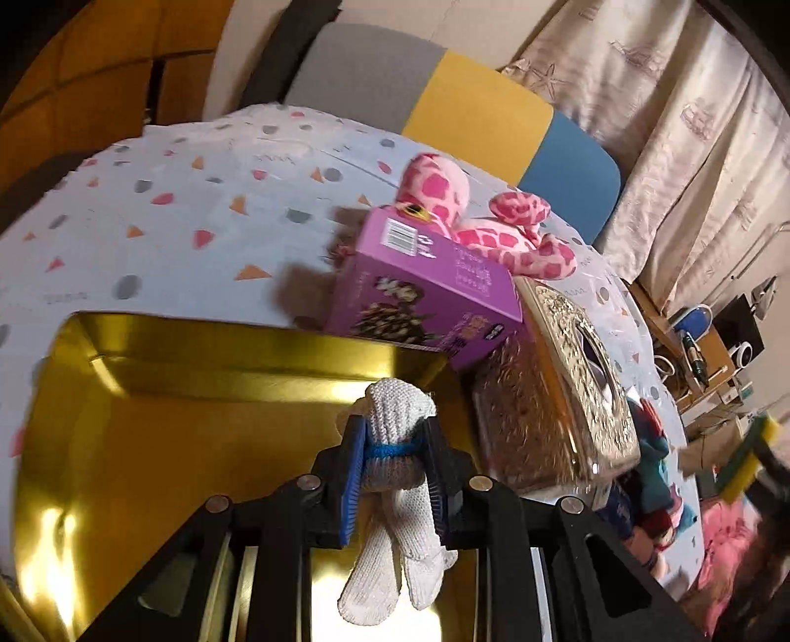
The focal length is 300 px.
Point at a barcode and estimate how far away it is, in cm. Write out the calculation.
Pixel: (399, 237)
Edges: (384, 230), (417, 243)
Size in pixels = √((417 - 384)² + (243 - 230)²) = 35 px
True size ≈ 2.2 cm
Distance = focal length × true size / size in pixels = 300 × 2.2 / 35 = 18.9 cm
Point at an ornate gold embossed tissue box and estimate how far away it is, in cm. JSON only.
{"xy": [549, 397], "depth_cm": 17.4}
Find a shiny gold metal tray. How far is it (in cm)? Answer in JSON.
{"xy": [152, 415], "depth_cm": 15.2}
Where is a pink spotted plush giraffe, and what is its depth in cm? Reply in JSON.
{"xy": [434, 183], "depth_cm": 24.1}
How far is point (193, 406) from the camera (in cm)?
16.9
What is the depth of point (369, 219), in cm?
17.9
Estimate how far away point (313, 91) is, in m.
0.622
